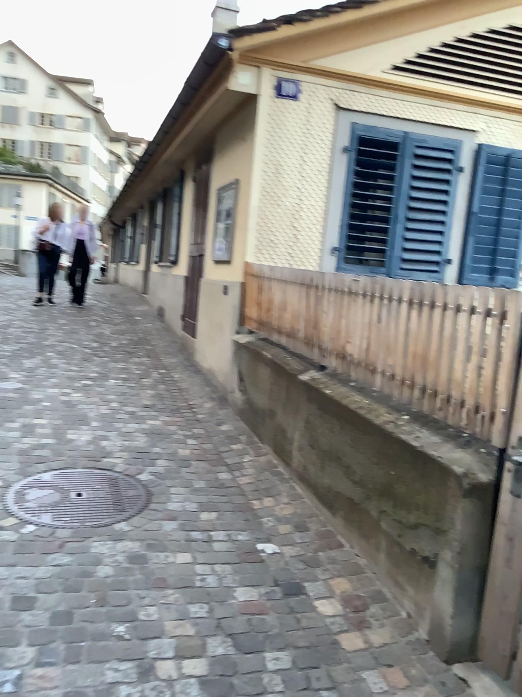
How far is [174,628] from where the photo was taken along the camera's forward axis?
209 cm

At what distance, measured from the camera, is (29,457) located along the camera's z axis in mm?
3441

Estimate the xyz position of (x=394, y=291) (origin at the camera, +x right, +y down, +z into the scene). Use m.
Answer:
(0.63, -0.23, 2.73)

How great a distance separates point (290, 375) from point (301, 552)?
4.13 feet

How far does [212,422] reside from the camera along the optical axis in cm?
454

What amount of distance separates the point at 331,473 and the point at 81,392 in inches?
103

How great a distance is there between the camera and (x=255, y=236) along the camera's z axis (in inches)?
192

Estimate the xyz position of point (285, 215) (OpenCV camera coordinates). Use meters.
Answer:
(0.22, -1.08, 4.96)

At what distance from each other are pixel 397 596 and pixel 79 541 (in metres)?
1.40

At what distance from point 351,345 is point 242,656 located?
1673 millimetres

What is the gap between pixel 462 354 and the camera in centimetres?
225

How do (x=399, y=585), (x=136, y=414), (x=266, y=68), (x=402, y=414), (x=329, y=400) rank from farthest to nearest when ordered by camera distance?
1. (x=266, y=68)
2. (x=136, y=414)
3. (x=329, y=400)
4. (x=402, y=414)
5. (x=399, y=585)

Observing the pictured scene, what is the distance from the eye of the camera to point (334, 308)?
335 centimetres

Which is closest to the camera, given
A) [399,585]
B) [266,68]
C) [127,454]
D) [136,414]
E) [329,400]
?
[399,585]

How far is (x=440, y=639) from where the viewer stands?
2.15m

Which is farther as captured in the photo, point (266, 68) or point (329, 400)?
point (266, 68)

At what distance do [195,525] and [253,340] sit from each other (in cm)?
197

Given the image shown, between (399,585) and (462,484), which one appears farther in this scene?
(399,585)

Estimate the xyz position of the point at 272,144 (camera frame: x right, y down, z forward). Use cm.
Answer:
(10, -167, 493)

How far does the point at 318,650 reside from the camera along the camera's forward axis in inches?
81.5

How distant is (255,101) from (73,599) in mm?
4087

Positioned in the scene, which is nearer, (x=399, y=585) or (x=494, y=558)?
(x=494, y=558)

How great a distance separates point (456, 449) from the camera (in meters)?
2.21
